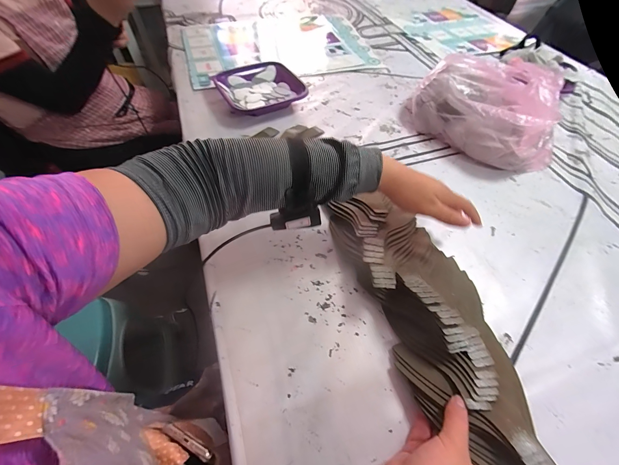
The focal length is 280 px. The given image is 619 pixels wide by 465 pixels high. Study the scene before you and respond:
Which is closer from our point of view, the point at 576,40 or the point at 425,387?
the point at 425,387

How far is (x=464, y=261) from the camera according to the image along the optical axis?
44.4 centimetres

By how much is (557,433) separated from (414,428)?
16.9 centimetres

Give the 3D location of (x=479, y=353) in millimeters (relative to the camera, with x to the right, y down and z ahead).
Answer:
(198, 142, 322)

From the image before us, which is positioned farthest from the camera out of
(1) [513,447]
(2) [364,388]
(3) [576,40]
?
(3) [576,40]

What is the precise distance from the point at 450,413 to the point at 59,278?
0.365 meters

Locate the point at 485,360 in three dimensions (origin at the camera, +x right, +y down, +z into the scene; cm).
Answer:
(20.3, 14.8, 31.7)

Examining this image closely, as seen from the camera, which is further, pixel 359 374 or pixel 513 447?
pixel 359 374

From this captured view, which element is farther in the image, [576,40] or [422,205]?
[576,40]

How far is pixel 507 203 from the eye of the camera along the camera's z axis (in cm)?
51.9

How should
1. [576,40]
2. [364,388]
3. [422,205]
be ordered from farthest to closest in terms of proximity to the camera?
[576,40], [422,205], [364,388]

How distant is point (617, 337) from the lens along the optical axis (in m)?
0.378

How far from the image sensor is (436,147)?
612mm

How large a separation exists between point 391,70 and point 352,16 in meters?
0.453

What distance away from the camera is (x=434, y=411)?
0.299 metres

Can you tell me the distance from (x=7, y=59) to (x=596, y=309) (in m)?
1.136

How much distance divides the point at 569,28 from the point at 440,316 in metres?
2.201

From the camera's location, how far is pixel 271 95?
0.654m

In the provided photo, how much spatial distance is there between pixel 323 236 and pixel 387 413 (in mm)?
254

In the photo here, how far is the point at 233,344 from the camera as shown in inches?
14.08

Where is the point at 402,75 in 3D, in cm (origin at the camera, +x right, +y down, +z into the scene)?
(26.8, -45.3, 79.5)

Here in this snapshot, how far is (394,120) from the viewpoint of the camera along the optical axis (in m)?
0.660

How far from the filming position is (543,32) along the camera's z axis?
5.359ft
